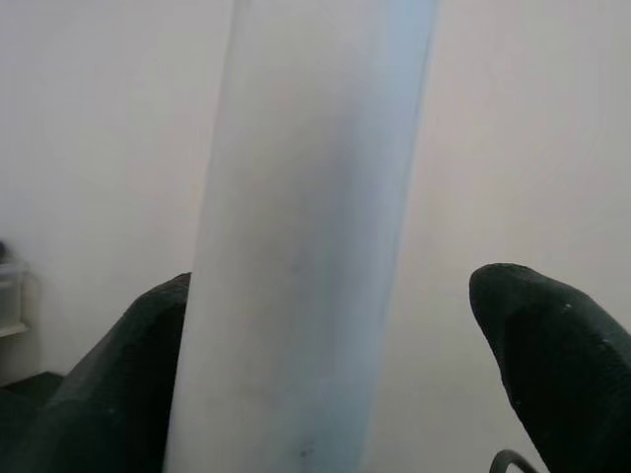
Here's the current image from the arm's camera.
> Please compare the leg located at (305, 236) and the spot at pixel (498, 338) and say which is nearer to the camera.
the leg located at (305, 236)
